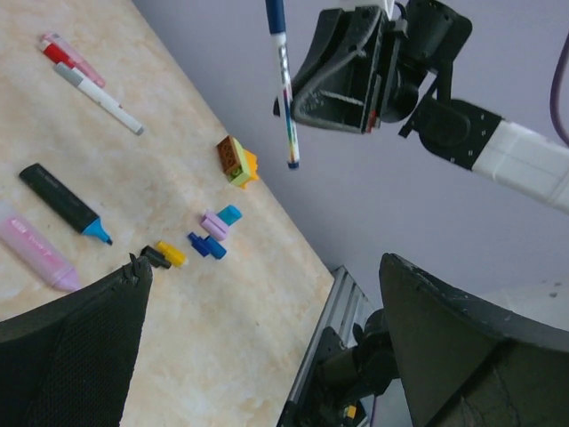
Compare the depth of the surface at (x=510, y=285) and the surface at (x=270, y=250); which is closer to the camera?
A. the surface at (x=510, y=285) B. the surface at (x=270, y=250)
B.
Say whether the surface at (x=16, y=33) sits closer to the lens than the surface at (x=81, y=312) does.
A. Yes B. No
B.
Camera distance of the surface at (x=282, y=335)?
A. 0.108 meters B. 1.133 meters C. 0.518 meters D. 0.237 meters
C.
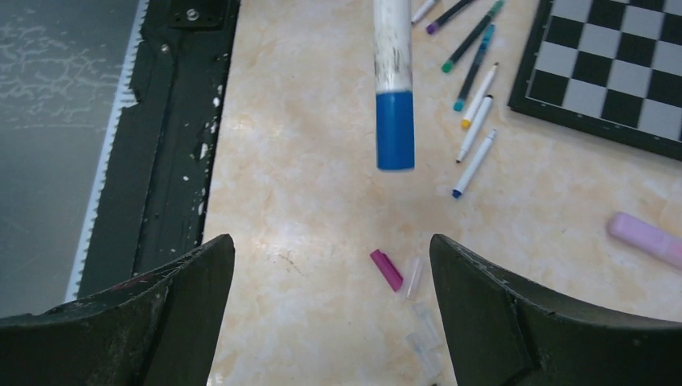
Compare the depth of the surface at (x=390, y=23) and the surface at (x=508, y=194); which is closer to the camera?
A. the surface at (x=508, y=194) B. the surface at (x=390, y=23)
B.
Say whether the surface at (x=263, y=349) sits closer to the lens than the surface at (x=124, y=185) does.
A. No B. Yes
B.
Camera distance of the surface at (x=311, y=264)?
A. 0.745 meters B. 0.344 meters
B.
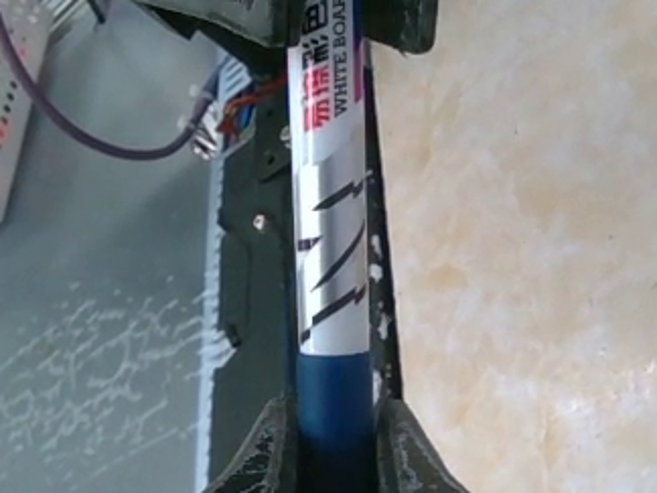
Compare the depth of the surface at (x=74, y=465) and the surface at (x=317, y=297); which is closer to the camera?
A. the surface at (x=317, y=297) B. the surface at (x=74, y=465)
A.
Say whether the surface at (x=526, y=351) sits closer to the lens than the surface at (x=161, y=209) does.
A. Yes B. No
A.
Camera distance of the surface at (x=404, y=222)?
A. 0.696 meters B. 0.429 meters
B.
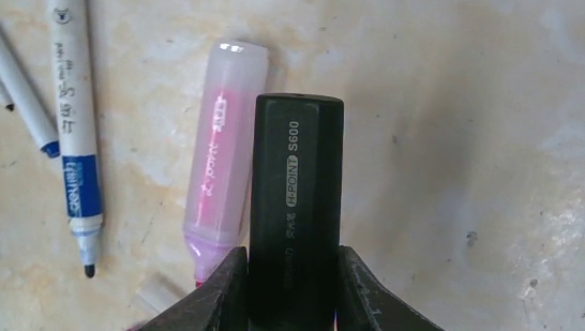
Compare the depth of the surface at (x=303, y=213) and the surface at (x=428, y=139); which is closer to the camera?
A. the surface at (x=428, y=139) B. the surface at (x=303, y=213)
B.
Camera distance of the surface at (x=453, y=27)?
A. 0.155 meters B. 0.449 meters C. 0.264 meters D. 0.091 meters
A.
